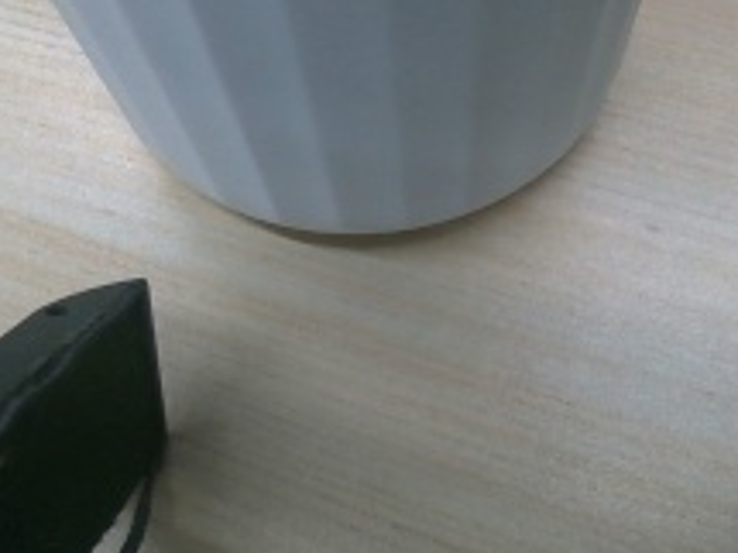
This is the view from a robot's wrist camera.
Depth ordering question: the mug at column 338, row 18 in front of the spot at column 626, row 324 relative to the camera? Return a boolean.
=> True
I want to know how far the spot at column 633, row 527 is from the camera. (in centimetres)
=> Close to 9 centimetres.
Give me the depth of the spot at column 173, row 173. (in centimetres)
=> Close to 12 centimetres.
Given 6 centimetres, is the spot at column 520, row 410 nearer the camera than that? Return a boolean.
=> False
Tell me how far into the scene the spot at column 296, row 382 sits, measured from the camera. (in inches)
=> Somewhere near 4 inches.
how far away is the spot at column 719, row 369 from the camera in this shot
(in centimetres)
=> The depth is 10 centimetres.
